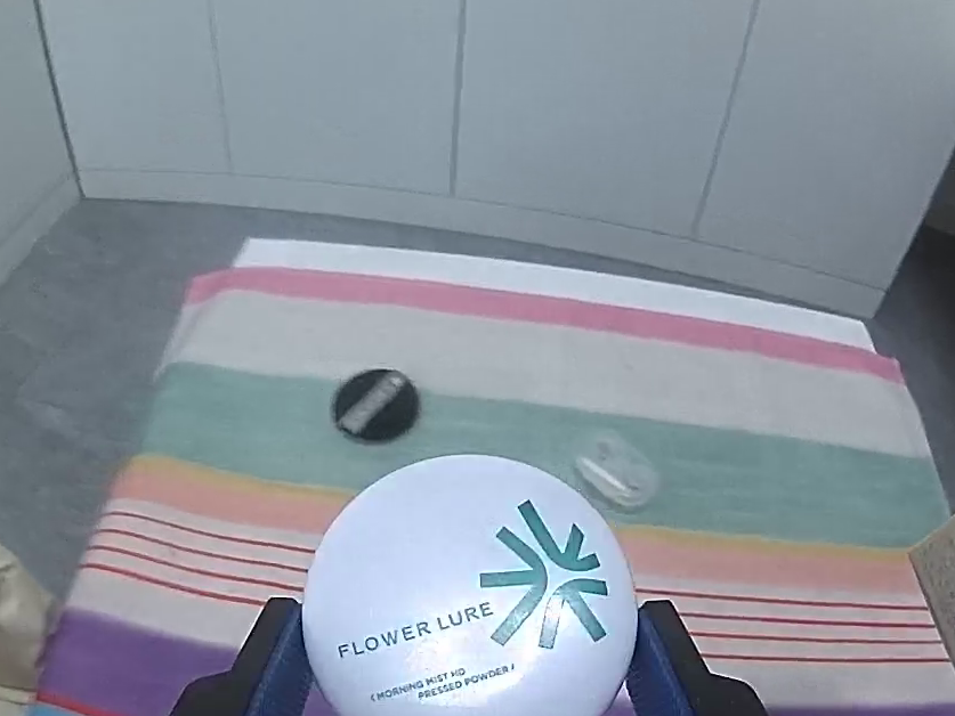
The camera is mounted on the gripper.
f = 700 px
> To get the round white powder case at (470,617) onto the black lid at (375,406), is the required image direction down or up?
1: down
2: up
2
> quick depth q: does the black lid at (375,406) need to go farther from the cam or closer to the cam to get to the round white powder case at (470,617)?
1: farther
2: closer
2
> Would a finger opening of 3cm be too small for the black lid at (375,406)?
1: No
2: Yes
2
